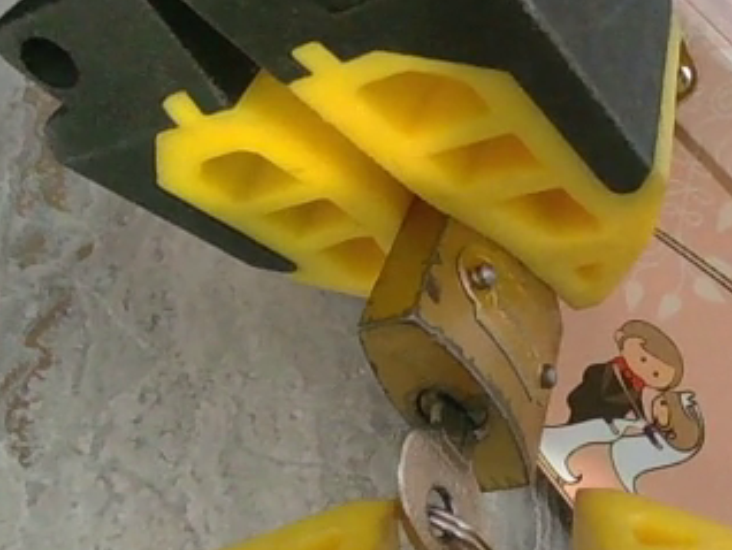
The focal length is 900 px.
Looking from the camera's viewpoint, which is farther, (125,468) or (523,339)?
(125,468)

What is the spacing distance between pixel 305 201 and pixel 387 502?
3.5 cm

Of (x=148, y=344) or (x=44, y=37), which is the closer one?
(x=44, y=37)

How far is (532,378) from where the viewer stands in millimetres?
107

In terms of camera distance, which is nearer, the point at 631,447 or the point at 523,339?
the point at 523,339

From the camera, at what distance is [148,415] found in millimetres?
166

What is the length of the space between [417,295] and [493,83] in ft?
0.09

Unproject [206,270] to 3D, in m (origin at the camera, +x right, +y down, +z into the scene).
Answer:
(-0.032, -0.001, 0.192)

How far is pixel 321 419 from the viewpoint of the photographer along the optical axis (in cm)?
18.1

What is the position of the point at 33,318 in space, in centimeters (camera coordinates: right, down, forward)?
(-5.8, 0.7, 16.8)

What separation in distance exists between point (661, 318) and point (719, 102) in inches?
1.59

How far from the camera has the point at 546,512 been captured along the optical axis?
0.625 ft

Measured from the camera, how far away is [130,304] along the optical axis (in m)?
0.18

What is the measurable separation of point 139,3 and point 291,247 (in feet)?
0.14

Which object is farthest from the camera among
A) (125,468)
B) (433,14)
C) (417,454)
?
(125,468)

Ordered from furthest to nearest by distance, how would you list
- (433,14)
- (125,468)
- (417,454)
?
(125,468), (417,454), (433,14)

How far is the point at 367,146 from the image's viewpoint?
0.09 meters

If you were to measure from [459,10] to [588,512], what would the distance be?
0.05m

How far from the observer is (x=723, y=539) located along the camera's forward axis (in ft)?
0.26

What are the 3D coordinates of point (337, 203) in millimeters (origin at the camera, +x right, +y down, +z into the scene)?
(-3, -8, 104)

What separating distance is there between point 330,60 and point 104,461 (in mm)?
100

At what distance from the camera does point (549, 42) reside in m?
0.07

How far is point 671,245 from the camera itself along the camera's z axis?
152mm
